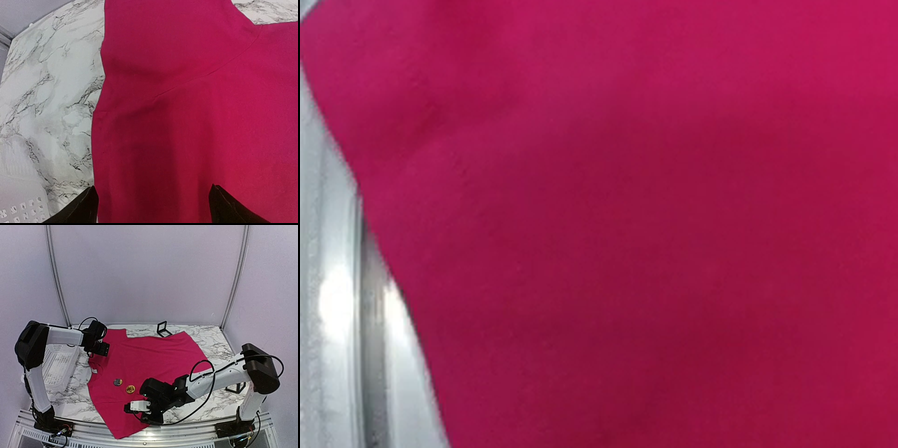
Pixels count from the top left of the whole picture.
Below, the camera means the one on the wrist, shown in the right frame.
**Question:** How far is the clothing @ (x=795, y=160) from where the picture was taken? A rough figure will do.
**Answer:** 10 cm.

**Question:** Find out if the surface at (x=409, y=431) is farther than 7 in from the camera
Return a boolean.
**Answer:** false

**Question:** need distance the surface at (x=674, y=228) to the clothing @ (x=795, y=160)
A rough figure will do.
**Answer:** My estimate is 2 cm.

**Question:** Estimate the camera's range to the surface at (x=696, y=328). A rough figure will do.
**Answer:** It's about 10 cm away.

